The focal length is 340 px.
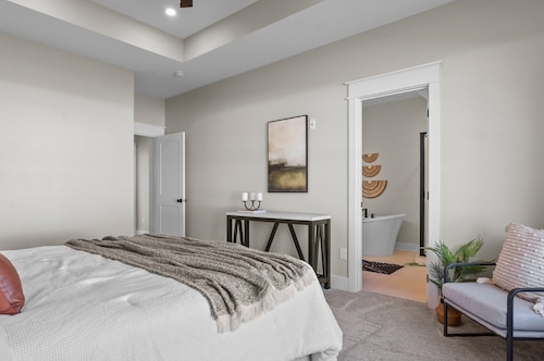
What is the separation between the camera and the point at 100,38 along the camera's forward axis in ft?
12.1

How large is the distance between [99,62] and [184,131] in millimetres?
1545

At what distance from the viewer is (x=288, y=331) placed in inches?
66.5

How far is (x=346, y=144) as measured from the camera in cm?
360

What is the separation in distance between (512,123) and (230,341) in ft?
8.64

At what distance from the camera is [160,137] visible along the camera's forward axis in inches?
220

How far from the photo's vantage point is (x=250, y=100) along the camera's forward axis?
456cm

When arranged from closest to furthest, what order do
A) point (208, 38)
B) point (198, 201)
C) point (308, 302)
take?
point (308, 302) < point (208, 38) < point (198, 201)

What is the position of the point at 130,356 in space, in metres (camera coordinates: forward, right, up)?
(1.15, -0.48, -0.59)

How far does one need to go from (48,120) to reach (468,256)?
4370mm

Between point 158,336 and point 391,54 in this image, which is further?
point 391,54

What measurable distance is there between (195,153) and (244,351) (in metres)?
4.15

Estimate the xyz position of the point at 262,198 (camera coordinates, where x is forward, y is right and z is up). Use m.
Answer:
(4.36, -0.11, -0.23)

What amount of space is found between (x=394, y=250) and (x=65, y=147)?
16.9 feet

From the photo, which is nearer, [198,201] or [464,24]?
[464,24]

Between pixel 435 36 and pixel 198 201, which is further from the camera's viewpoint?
pixel 198 201

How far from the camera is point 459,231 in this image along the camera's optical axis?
9.37 ft

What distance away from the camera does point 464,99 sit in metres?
2.88

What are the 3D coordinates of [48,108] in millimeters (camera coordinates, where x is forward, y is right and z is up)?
(3908, -2446, 785)

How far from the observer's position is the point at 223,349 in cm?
139

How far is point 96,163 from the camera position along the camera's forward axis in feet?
14.0

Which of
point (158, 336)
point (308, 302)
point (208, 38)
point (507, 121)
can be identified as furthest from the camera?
point (208, 38)

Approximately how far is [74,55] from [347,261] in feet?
12.7
